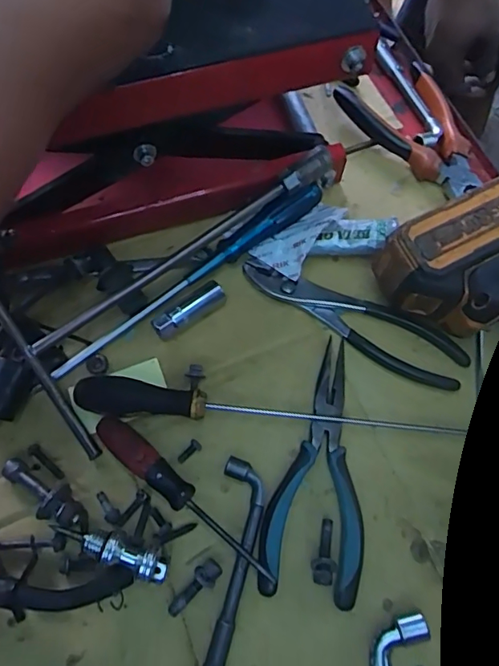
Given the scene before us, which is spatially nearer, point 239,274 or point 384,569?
point 384,569

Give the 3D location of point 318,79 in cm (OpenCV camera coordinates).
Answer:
(4.9, -17.9, 36.8)

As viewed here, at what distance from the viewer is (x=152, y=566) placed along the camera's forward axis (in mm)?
348

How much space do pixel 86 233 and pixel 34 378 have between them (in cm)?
12.8

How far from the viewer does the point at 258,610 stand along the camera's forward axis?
0.36 metres

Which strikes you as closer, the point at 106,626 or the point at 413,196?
the point at 106,626

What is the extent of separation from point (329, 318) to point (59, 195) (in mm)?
246

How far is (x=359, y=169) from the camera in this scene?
0.50 metres

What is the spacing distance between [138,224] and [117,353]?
0.386 feet

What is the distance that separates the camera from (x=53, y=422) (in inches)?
15.97

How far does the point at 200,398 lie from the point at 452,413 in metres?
0.20

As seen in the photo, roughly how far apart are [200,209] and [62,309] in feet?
0.48

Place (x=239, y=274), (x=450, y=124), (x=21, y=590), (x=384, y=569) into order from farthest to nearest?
(x=450, y=124), (x=239, y=274), (x=384, y=569), (x=21, y=590)

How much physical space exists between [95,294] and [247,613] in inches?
10.83

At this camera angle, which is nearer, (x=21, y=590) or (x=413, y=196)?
(x=21, y=590)

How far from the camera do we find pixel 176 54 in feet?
1.09

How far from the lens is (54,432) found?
1.321 feet

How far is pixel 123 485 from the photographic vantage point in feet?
1.26

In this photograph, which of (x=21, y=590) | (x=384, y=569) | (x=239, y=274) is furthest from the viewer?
(x=239, y=274)

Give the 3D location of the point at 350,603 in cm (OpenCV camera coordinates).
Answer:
(6.9, 18.3, 35.3)

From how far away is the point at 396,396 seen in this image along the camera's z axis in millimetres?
421

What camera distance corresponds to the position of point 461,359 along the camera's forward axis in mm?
424

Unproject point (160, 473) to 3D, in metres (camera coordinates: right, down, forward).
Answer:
(-0.063, 0.099, 0.369)
